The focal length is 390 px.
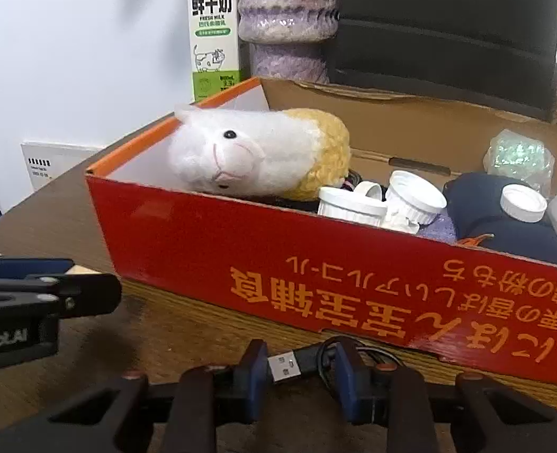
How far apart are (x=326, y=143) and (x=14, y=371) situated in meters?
0.223

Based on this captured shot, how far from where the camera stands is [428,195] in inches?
9.62

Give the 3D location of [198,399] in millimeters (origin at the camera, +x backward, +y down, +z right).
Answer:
(-76, 36, -17)

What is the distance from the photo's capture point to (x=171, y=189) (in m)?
0.169

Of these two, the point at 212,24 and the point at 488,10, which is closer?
the point at 488,10

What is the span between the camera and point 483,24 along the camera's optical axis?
13.72 inches

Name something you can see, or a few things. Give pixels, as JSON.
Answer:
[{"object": "black USB cable", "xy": [301, 364]}]

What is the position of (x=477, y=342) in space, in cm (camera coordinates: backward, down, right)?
(-15.1, 5.0, 8.7)

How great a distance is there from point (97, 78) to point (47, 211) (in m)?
0.588

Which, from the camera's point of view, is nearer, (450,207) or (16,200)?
(450,207)

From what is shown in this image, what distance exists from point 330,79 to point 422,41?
0.434ft

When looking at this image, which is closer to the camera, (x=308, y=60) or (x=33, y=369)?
(x=33, y=369)

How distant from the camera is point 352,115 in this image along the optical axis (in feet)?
1.154

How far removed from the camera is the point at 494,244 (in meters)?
0.193

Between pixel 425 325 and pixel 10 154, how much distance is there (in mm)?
1370

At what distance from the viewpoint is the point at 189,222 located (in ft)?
0.576

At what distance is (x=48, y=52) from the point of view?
0.792 m

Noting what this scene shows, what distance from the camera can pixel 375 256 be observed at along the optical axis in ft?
0.482
